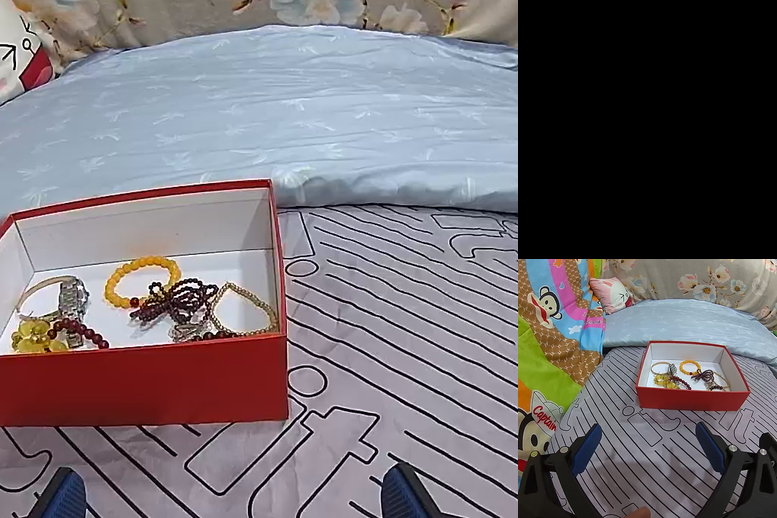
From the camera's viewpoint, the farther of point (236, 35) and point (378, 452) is point (236, 35).
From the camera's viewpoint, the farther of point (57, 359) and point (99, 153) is point (99, 153).
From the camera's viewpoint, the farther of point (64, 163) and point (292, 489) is point (64, 163).
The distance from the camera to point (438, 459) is 0.230 m.
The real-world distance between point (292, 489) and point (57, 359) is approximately 0.141 m.
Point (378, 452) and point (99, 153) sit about 0.467 m from each other.
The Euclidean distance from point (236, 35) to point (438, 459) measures 1.082 m.
